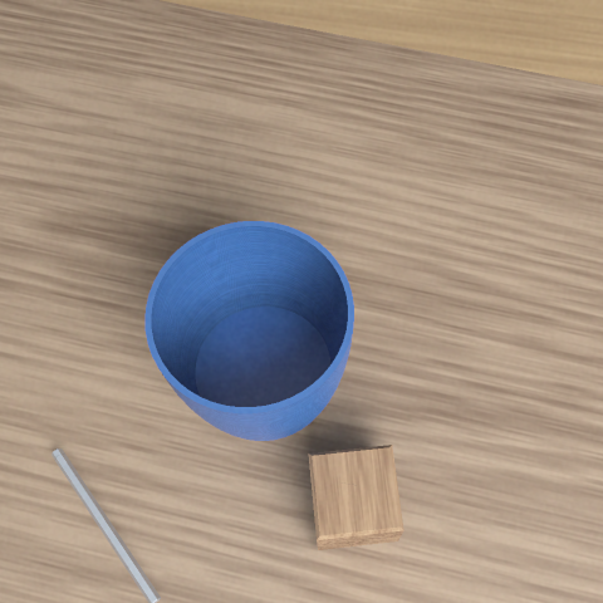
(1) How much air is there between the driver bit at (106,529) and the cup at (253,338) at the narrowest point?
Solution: 5 centimeters.
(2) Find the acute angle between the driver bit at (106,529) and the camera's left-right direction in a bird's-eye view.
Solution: 53°.
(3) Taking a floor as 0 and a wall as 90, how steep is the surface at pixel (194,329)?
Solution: 81°.
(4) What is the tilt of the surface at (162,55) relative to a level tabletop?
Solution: 0°.
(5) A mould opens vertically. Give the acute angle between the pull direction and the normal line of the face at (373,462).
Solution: 0°.
